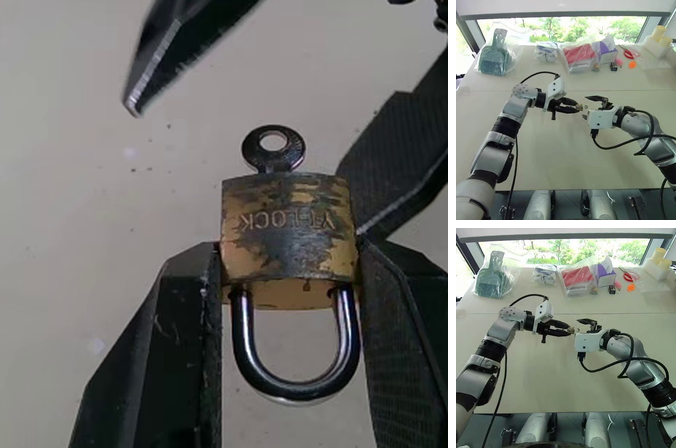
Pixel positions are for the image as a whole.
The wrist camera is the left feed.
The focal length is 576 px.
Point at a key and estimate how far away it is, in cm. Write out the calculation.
Location: (274, 150)
Edges: (241, 149), (305, 149)
Span in the image = 305 − 241 = 64 px
Real span ≈ 1.2 cm
Distance from the camera = focal length × real span ÷ span in the image = 576 × 1.2 ÷ 64 = 10.8 cm
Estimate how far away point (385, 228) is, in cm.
11.9
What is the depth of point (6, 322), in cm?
19.1
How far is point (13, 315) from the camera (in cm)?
19.3
